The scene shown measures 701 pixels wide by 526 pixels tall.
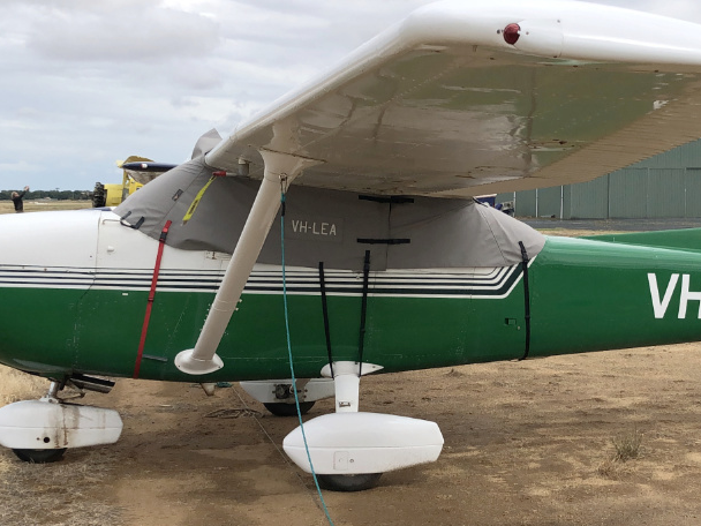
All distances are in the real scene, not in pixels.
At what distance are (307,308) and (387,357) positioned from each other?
2.27 feet

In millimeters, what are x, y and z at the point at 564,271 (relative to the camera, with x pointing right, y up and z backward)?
(1667, -66, -6175)

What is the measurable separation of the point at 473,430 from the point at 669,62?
496cm

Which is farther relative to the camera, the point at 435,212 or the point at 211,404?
the point at 211,404

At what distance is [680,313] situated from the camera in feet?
20.3

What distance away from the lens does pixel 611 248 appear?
6404mm

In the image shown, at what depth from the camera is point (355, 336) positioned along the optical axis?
5.94 meters

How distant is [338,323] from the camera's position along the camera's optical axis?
592 cm

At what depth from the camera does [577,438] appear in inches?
259

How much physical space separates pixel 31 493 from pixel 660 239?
505 centimetres

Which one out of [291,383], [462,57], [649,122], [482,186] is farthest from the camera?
[291,383]

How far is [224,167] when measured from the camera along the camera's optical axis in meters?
5.53

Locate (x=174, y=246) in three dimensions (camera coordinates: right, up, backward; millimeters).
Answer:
(-1179, 114, -5851)

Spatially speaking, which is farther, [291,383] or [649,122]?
[291,383]

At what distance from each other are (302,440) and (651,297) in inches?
116

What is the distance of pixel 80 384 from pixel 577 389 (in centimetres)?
494

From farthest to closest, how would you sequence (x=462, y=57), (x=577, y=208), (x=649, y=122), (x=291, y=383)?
(x=577, y=208) > (x=291, y=383) > (x=649, y=122) > (x=462, y=57)

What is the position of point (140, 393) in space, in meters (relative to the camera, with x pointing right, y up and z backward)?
(-2.21, -1.41, -9.19)

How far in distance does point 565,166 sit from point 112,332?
3235mm

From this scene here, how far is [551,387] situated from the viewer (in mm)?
8708

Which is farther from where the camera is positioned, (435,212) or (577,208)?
(577,208)

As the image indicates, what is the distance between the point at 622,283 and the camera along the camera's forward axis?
6173 millimetres

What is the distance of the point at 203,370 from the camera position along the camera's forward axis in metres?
5.77
